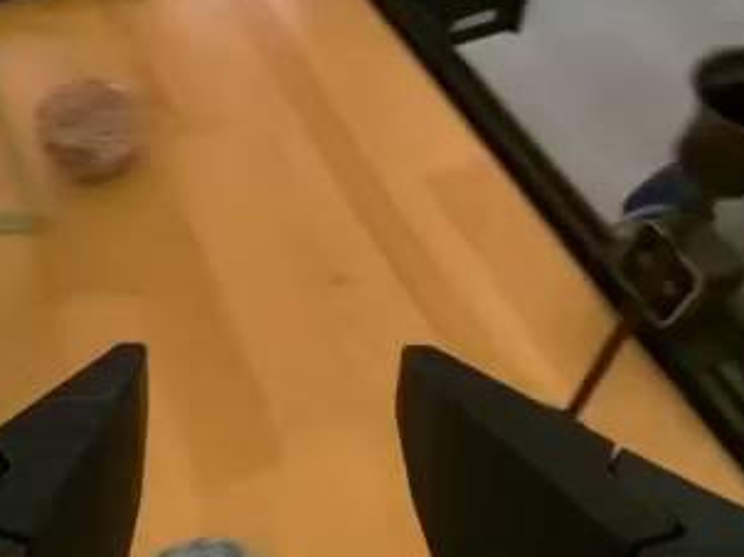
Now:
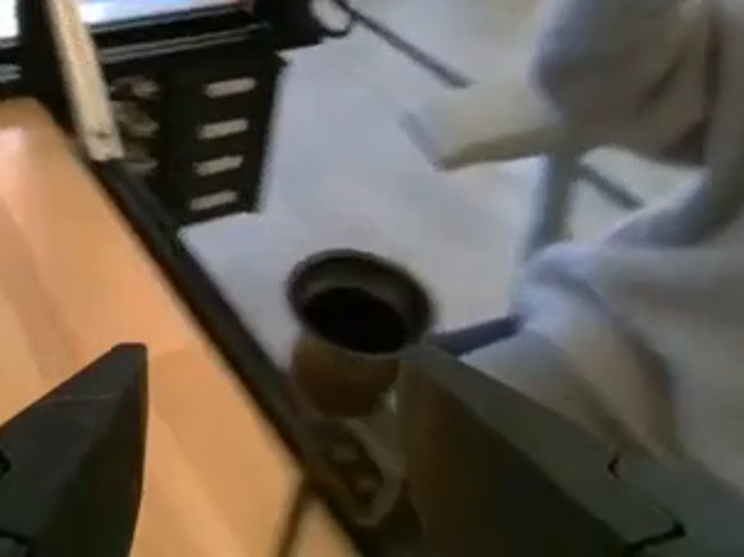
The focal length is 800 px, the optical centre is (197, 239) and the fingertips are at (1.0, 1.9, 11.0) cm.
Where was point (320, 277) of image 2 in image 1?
[721, 71]
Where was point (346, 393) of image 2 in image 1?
[729, 170]
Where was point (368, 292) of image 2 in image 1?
out of view
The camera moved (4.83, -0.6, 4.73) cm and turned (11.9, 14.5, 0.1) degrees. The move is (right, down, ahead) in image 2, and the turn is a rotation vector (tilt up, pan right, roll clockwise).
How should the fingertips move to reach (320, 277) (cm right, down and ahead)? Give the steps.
In image 1: (721, 71)
Lens distortion: small
Corrected for the turn = (721, 71) rotated by (-11.9, -14.5, -0.1) degrees = (461, 249)
Shift in x = 461 - 320 = 141 px
Pixels from centre = 461 - 197 = 264 px
Depth = (focal length * move right - pixels from centre * move ahead) / shift = (800 * 4.83 - 264 * 4.73) / 141 = (3864 - 1248.72) / 141 = 2615.28 / 141 = 18.5 cm
Right of the camera = (x - centre x) * depth / focal length = (320 - 197) * 18.5 / 800 = 2.8 cm
Down from the camera = (y - centre y) * depth / focal length = (277 - 239) * 18.5 / 800 = 0.9 cm
From the fingertips = (right, down, depth) - fingertips = (2.8, 0.9, 18.5) - (1.0, 1.9, 11.0) = (1.8, -1.0, 7.5) cm
If I closed now, would that point be between the fingertips? no
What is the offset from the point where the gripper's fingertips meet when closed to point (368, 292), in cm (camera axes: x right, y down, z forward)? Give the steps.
In image 1: out of view, so can't triangulate
Estimated depth ≈ 18.0 cm
Right of the camera = (x - centre x) * depth / focal length = (368 - 197) * 18.0 / 800 = 3.8 cm
Down from the camera = (y - centre y) * depth / focal length = (292 - 239) * 18.0 / 800 = 1.2 cm
From the fingertips = (right, down, depth) - fingertips = (3.8, 1.2, 18.0) - (1.0, 1.9, 11.0) = (2.8, -0.7, 7.0) cm
If I closed now, would that point be between the fingertips? no
